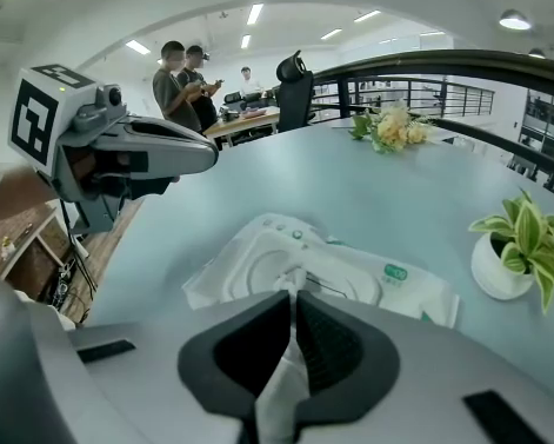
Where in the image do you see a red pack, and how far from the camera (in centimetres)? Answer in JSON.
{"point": null, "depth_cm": null}
For this image, determine the depth of the spot at x=217, y=264. In centimetres, please. Answer in JSON.
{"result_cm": 14.8}
